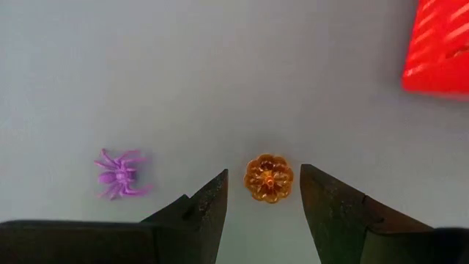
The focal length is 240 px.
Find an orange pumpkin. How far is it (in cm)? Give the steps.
Location: (267, 177)
Opposite edges: (245, 173), (291, 183)
Apparent size = sqrt((291 - 245)**2 + (183 - 173)**2) = 47 px
Physical size ~ 2.3 cm
Distance = focal length * physical size / apparent size = 240 * 2.3 / 47 = 11.7 cm
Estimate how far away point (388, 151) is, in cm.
11.7
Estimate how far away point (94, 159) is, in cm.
12.7
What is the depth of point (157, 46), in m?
0.12
